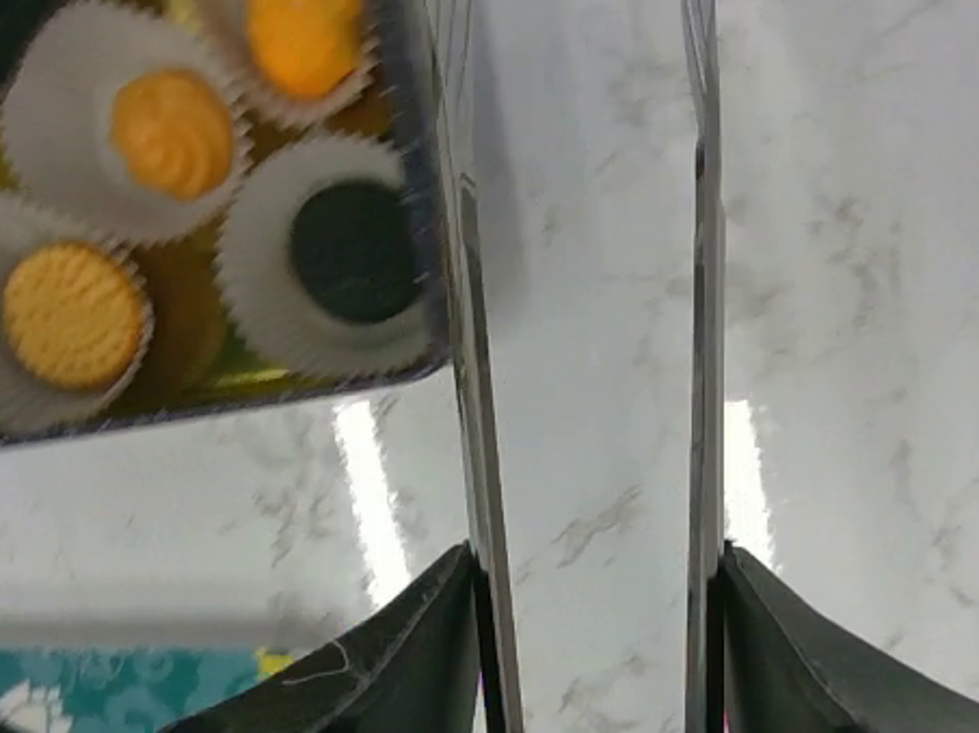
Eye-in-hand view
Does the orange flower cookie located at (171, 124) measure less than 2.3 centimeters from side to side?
No.
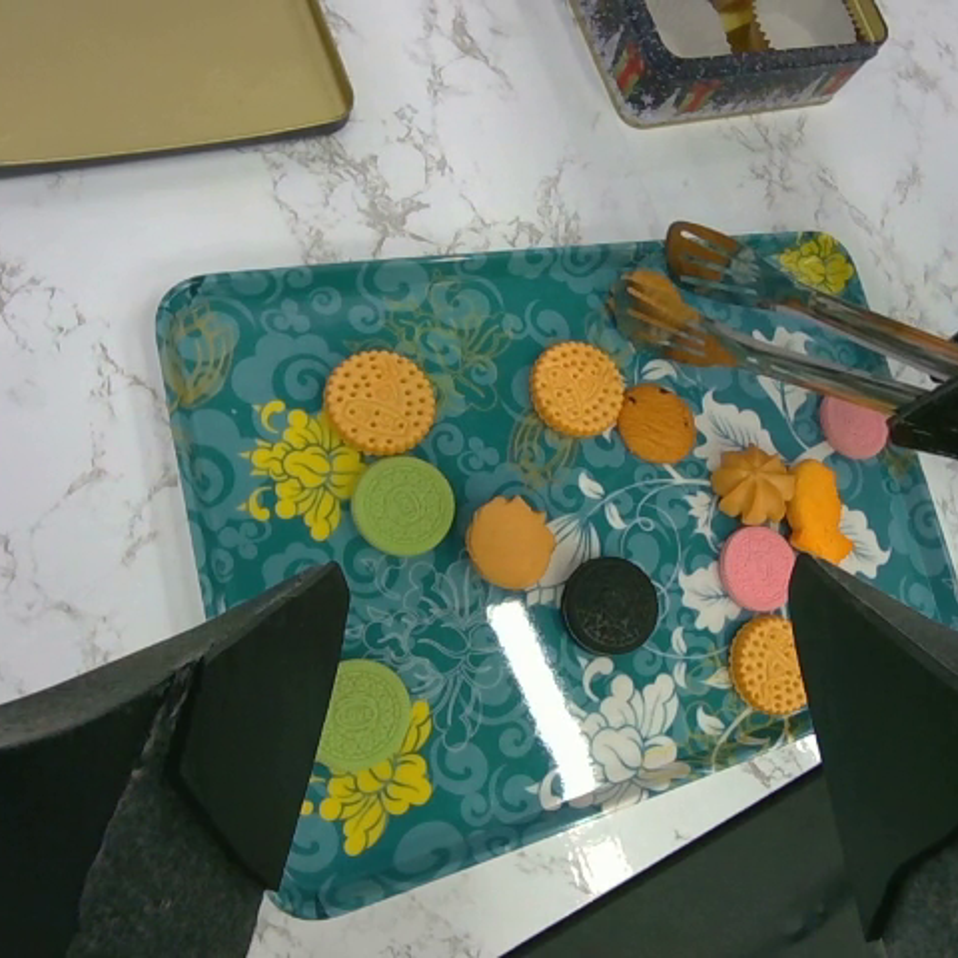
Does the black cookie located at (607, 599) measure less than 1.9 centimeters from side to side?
No.
